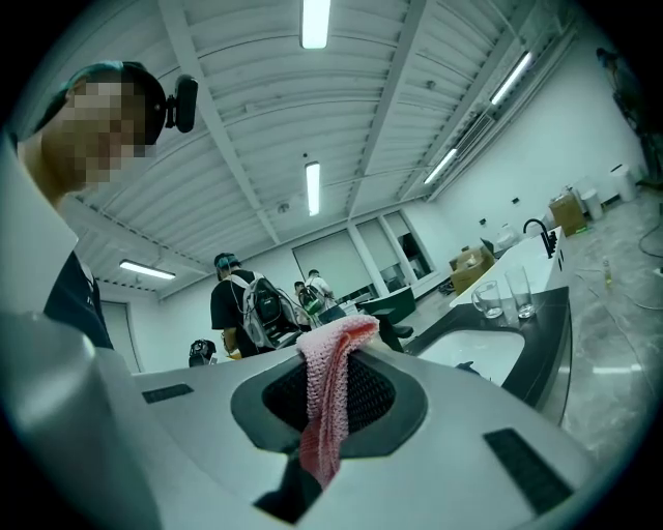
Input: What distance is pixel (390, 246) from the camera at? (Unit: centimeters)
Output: About 413.8 cm
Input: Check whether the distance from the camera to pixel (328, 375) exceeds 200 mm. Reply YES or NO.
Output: NO
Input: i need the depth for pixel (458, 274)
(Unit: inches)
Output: About 90.6 in
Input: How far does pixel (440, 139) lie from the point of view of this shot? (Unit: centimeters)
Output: About 229.6 cm
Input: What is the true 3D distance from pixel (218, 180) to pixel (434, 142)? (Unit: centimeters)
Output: About 401.3 cm
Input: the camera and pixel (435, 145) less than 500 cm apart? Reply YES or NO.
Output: YES
